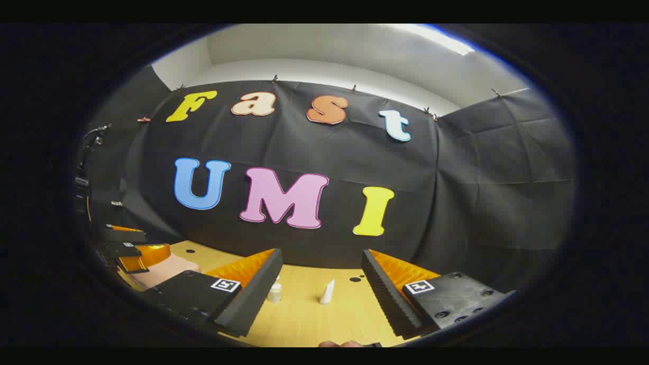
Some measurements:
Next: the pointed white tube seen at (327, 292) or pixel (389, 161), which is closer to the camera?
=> The pointed white tube seen at (327, 292), I think.
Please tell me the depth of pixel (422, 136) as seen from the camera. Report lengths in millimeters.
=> Looks like 781 mm.
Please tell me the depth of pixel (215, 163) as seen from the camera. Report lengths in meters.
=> It's about 0.627 m away.
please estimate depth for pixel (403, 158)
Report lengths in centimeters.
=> Its depth is about 75.6 cm.
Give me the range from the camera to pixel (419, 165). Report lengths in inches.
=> It's 30.1 in away.
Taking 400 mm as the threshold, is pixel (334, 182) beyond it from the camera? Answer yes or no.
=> yes
